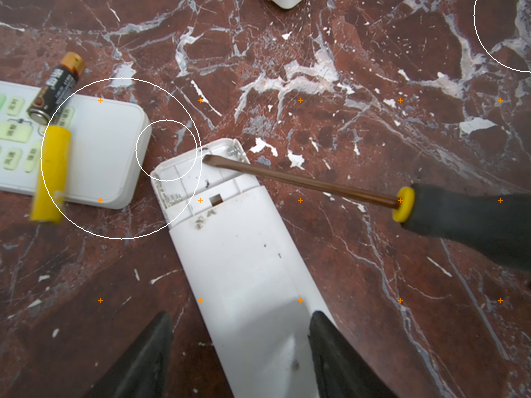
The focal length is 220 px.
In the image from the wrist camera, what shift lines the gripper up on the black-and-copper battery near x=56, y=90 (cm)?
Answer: 9.0 centimeters to the left and 8.3 centimeters up.
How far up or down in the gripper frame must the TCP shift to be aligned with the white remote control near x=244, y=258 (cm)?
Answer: That's 1.7 centimeters up, gripper frame.
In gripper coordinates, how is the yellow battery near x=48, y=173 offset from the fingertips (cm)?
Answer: Approximately 8.6 centimeters to the left, 5.2 centimeters up and 3.5 centimeters forward.
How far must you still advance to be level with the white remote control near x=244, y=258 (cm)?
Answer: Close to 2.1 centimeters.
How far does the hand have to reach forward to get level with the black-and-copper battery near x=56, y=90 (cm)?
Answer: 6.2 centimeters in the pointing direction.
